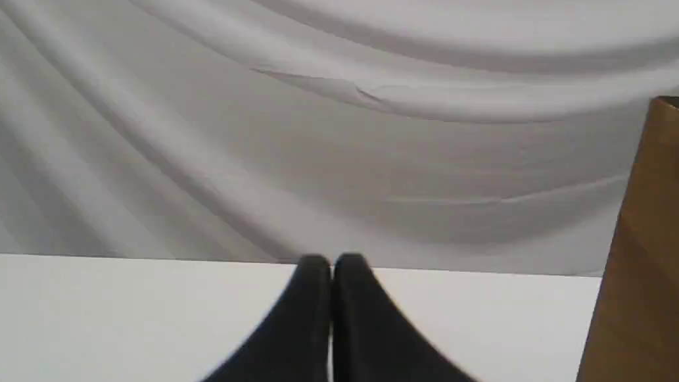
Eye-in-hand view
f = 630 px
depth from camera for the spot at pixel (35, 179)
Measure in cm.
It's 127.1 cm away.
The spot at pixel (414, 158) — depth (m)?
1.285 m.
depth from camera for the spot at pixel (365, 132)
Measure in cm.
The spot at pixel (365, 132) sits about 124.2 cm away.
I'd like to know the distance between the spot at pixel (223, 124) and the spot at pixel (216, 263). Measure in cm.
Roughly 53.8 cm in a straight line.
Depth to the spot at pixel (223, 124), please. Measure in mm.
Estimated at 1218 mm.
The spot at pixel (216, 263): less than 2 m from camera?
yes
